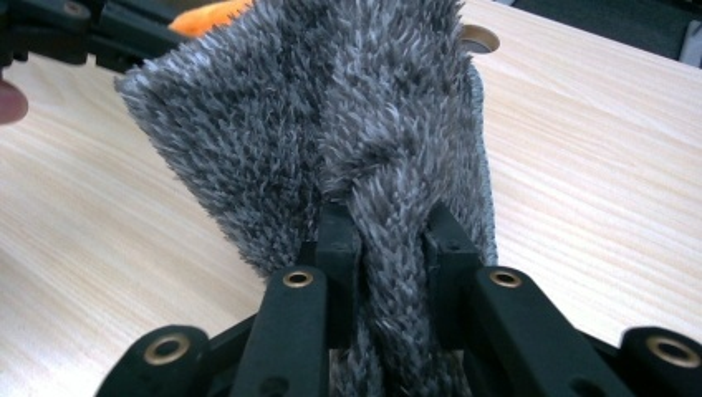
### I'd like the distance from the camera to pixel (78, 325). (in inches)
Approximately 7.7 in.

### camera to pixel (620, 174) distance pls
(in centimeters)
That's 27.6 cm.

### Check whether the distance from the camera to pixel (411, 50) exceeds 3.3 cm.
yes

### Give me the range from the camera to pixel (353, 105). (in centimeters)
It's roughly 8.2 cm from the lens.

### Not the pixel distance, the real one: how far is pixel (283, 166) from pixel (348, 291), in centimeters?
I'd say 3.6 cm.

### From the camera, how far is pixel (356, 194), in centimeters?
8.3 cm, roughly.

